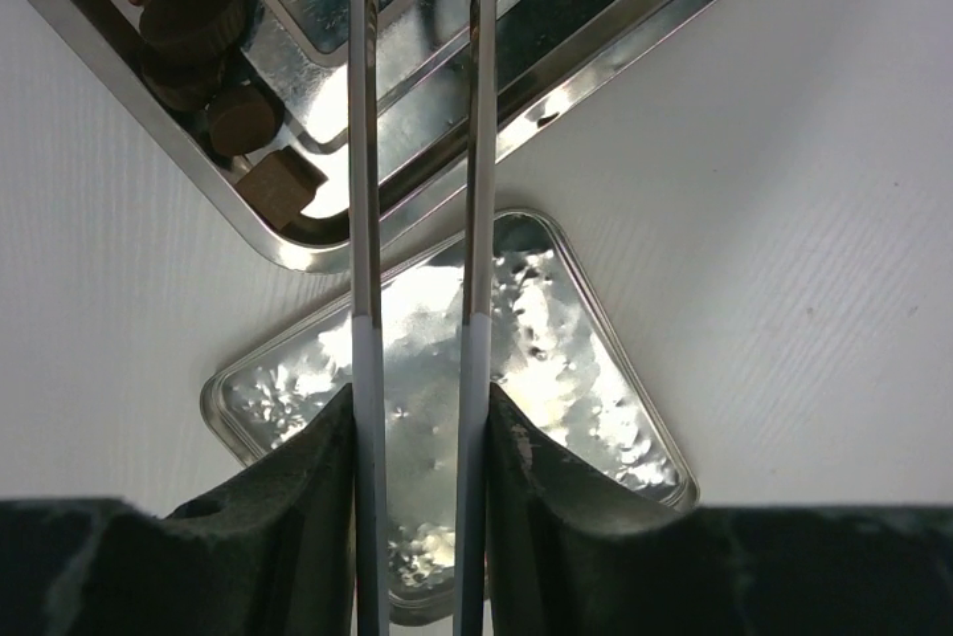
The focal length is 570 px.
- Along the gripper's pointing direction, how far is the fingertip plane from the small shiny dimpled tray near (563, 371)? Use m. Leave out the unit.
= 0.066
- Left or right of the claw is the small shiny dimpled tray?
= right
